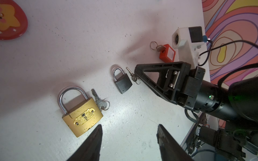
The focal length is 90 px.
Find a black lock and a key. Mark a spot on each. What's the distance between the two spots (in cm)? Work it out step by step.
Black lock: at (123, 83), depth ~ 18.7 cm
Key: at (98, 101), depth ~ 16.8 cm
Difference in the image plane ~ 5.5 cm
Depth difference = 18.7 - 16.8 = 1.9 cm
Total distance = sqrt(difference in the image plane**2 + depth difference**2) = sqrt(5.5**2 + 1.9**2) = 5.8 cm
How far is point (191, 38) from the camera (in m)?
0.171
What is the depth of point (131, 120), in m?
0.215
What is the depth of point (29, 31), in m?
0.119
